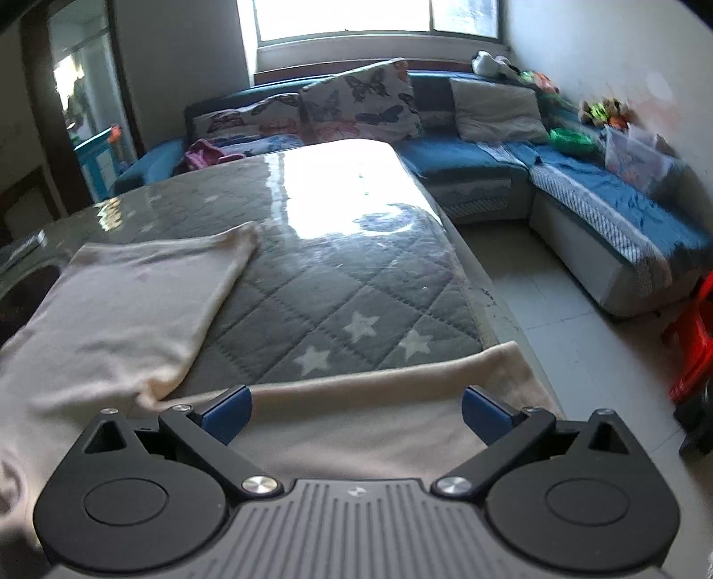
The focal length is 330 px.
* **point column 175, row 58 vs point column 424, row 324 closest:** Point column 424, row 324
* **point column 284, row 210 z-depth:** 36 centimetres
* **point column 256, row 293 depth (from camera):** 26 centimetres
* **camera-to-point column 245, row 39 distance:** 141 centimetres
* **point column 228, row 52 observed depth:** 140 centimetres
* **direct distance point column 284, row 210–point column 175, row 58:** 196 centimetres
